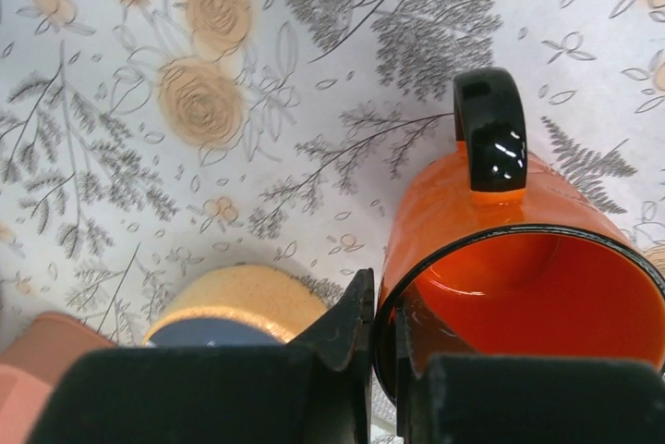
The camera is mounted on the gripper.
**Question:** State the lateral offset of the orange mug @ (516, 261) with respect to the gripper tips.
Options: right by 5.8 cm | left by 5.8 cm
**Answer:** right by 5.8 cm

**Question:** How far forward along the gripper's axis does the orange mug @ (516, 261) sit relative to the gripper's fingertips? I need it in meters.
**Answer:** 0.019 m

